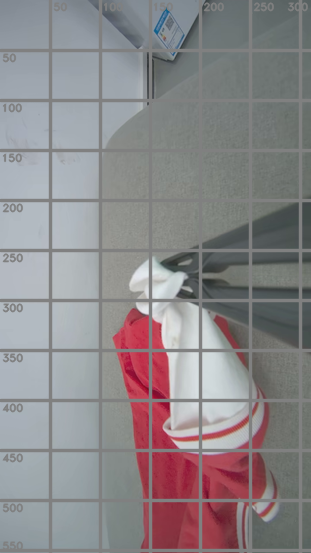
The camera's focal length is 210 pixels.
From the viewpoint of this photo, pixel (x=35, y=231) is 49.2 cm away.
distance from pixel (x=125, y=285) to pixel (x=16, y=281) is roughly 26.8 cm
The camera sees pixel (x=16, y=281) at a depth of 46.5 cm.
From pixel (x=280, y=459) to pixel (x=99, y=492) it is 69.7 cm.
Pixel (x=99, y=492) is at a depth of 62.6 cm.
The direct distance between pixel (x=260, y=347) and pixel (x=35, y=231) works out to 50.7 cm.
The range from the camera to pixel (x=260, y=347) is 23.0 cm.
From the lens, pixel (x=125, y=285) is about 37.9 cm away.
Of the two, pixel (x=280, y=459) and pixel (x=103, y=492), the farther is pixel (x=103, y=492).
